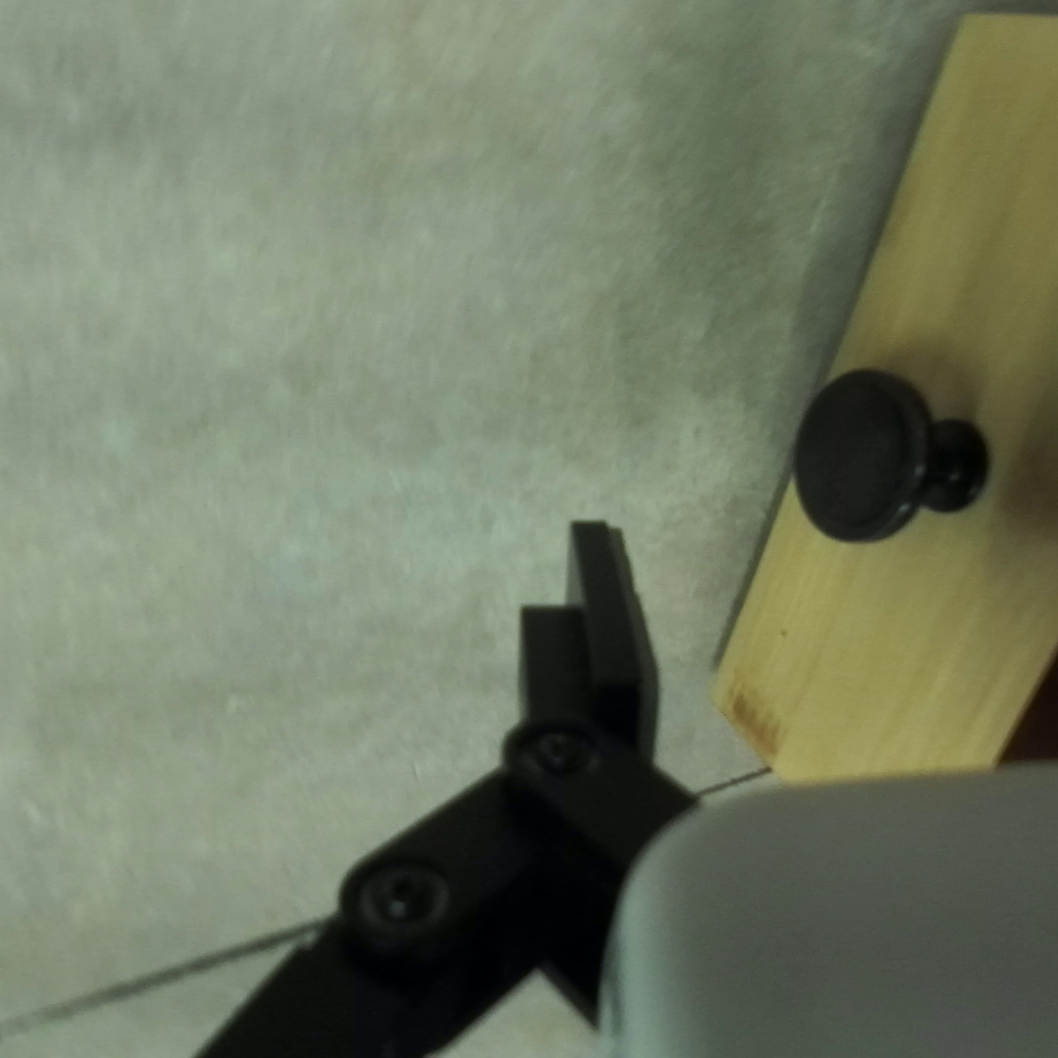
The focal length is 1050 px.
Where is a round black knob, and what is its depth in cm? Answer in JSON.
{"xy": [864, 456], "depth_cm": 18.3}
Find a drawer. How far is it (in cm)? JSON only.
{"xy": [1032, 256], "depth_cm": 18.0}
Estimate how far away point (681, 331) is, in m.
0.21
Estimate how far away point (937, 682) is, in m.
0.20
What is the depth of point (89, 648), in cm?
19.9
